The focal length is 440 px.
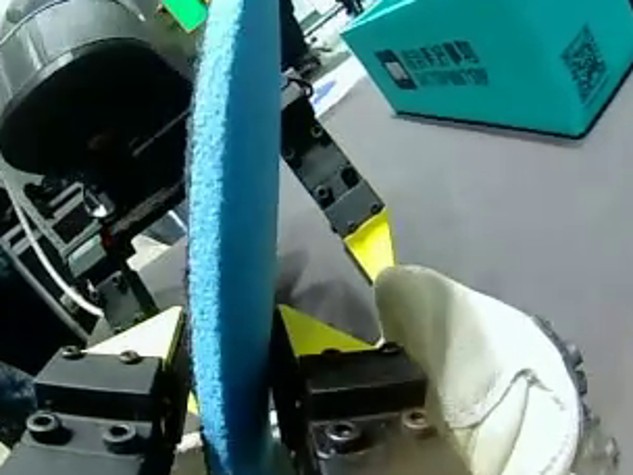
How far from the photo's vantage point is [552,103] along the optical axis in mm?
282

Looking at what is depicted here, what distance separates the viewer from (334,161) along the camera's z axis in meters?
0.170

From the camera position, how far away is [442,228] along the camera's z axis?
33.7 centimetres

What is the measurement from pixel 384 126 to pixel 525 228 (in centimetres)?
37.6

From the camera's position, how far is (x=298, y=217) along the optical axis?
0.559m

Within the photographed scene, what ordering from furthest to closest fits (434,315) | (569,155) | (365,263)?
(569,155) > (365,263) > (434,315)

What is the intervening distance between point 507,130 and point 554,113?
0.082 m

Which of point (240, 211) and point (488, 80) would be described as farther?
point (488, 80)

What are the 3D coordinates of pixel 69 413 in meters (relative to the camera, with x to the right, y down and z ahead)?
(-0.045, 0.037, 0.072)

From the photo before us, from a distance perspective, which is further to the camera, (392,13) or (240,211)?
(392,13)

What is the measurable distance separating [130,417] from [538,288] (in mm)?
220

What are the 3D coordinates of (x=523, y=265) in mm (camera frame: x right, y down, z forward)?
(126, 22, 247)

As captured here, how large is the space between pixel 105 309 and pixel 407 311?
0.137 meters

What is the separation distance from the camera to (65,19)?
110mm

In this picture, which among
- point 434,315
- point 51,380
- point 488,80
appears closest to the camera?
point 51,380

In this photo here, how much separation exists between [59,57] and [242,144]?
0.269ft

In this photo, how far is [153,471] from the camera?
0.068 metres

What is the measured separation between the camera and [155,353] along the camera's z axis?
91 millimetres

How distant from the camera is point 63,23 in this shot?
109 millimetres

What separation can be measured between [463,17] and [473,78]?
6.9cm

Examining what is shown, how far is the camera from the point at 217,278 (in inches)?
2.84

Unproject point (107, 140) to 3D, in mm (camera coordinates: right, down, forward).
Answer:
(-79, -35, 150)

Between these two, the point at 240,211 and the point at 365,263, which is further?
the point at 365,263
